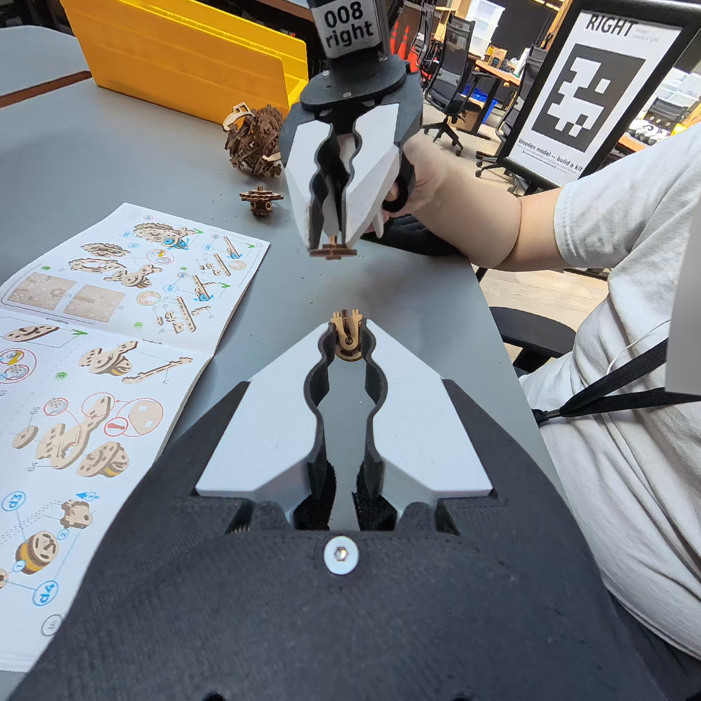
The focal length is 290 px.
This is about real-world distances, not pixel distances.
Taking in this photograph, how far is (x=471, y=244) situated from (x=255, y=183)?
0.29 metres

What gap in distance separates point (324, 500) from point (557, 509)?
0.446ft

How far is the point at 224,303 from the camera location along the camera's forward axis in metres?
0.23

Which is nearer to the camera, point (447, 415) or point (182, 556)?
point (182, 556)

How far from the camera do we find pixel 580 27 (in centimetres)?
60.4

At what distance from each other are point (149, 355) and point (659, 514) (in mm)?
417

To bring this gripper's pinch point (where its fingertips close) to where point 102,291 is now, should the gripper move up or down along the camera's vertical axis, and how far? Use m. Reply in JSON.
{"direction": "up", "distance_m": 0.028}

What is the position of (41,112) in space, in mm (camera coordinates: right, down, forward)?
(-368, -283, 350)

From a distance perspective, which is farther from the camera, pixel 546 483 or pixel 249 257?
pixel 249 257

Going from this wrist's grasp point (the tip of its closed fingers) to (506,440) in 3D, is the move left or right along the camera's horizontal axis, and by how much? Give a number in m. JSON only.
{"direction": "right", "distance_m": 0.040}

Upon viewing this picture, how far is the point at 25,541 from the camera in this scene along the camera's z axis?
0.13 metres

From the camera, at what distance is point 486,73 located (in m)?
3.44

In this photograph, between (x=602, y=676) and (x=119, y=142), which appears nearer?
(x=602, y=676)

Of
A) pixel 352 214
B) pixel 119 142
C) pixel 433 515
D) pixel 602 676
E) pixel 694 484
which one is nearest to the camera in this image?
pixel 602 676

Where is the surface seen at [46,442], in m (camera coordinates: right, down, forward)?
(-0.151, 0.046, 0.146)

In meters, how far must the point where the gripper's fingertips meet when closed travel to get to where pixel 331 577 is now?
0.12

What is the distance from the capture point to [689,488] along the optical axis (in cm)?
23.2

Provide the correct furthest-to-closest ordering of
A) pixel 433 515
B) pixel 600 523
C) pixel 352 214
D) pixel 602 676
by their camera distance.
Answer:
pixel 600 523, pixel 352 214, pixel 433 515, pixel 602 676

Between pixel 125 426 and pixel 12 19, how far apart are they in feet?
13.85

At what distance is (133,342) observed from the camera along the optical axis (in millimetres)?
197

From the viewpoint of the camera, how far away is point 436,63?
3988mm

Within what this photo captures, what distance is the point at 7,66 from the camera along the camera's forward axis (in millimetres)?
400

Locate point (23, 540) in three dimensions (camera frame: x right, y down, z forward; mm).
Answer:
(-140, 82, 126)

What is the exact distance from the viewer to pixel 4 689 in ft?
0.35

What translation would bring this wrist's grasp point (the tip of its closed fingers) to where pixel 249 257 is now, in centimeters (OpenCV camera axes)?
(-9.7, -7.6, 13.2)

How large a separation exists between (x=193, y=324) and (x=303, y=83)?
58.6cm

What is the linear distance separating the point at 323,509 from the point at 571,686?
5.72 inches
